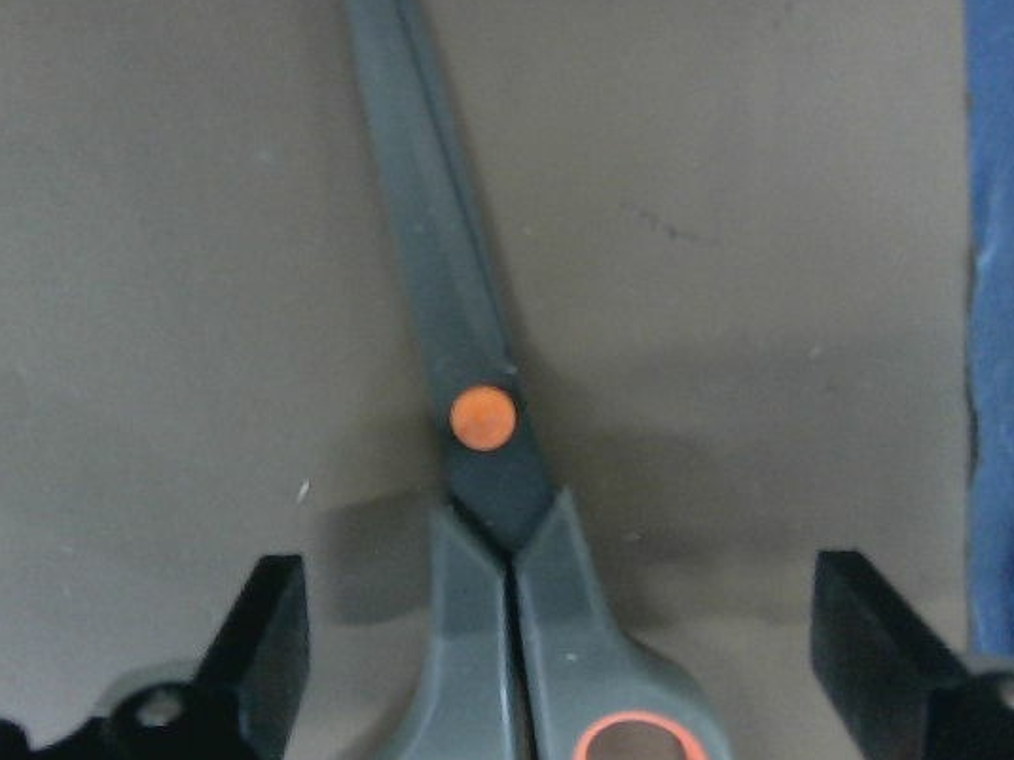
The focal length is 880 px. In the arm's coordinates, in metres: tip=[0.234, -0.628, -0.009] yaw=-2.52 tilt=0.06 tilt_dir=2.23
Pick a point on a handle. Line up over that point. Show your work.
Handle: at (592, 681)
Spot straight below the gripper: (554, 642)
Error right in the picture ≈ 0.005 m
Error up in the picture ≈ 0.004 m
Picture right, in the arm's axes = (cos(yaw), sin(yaw)) = (cos(-2.52), sin(-2.52)) = (-0.813, -0.582)
Picture up, in the arm's axes = (-sin(yaw), cos(yaw)) = (0.582, -0.813)
Move = error right * picture right + error up * picture up = 0.005 * (-0.813, -0.582) + 0.004 * (0.582, -0.813) = (-0.002, -0.006) m
New position = tip + move = (0.234, -0.628) + (-0.002, -0.006) = (0.232, -0.634) m
Length of the move = sqrt((-0.002)^2 + (-0.006)^2) = 0.006 m
Lined up already (within 0.02 m)? 0.006 < 0.02, so yes
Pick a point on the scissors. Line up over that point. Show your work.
Scissors: at (529, 671)
Spot straight below the gripper: (554, 642)
Error right in the picture ≈ -0.005 m
Error up in the picture ≈ 0.005 m, ignoring height (the point only appears below the landing spot because of the viewpoint)
Picture right, in the arm's axes = (cos(yaw), sin(yaw)) = (cos(-2.52), sin(-2.52)) = (-0.813, -0.582)
Picture up, in the arm's axes = (-sin(yaw), cos(yaw)) = (0.582, -0.813)
Move = error right * picture right + error up * picture up = -0.005 * (-0.813, -0.582) + 0.005 * (0.582, -0.813) = (0.007, -0.001) m
New position = tip + move = (0.234, -0.628) + (0.007, -0.001) = (0.241, -0.629) m
Length of the move = sqrt(0.007^2 + (-0.001)^2) = 0.007 m
Lined up already (within 0.02 m)? 0.007 < 0.02, so yes
